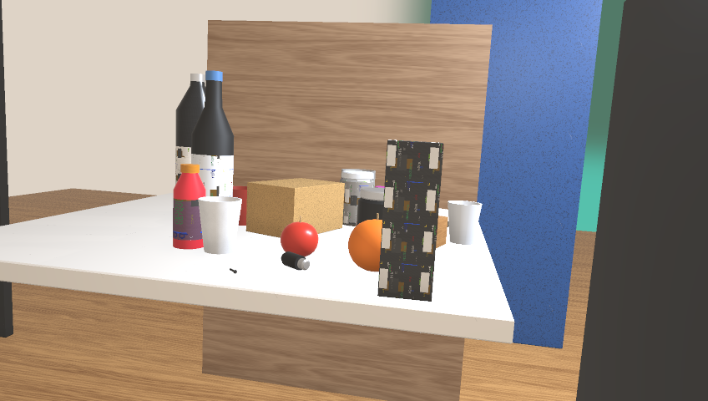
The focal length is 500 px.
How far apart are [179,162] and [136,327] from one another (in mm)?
1392

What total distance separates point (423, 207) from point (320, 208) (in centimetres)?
41.5

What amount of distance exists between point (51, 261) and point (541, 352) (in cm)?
197.9

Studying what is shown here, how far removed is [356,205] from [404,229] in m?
0.482

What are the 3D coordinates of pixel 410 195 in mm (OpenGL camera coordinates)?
(69, 6, -617)

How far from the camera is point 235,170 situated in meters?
1.691

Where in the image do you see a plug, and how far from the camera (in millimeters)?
[295,261], 730 millimeters

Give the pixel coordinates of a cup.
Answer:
(463, 220)

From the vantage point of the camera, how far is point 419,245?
623 mm

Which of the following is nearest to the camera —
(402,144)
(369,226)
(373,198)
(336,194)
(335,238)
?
(402,144)

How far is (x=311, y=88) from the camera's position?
1.611 m

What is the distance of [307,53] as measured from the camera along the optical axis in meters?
1.599

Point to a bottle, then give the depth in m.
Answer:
(188,208), 0.817 m

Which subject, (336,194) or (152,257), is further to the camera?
(336,194)

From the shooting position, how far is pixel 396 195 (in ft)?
2.033

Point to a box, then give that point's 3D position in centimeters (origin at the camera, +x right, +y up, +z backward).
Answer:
(294, 203), at (-11.0, -0.5, -92.7)

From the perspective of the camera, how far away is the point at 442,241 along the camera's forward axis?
96.3cm

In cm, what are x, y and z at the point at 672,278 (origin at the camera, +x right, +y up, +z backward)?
(53.9, -13.2, -85.1)

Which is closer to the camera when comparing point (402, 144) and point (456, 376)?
point (402, 144)

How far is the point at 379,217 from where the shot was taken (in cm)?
82.9

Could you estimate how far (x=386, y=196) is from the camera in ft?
2.040
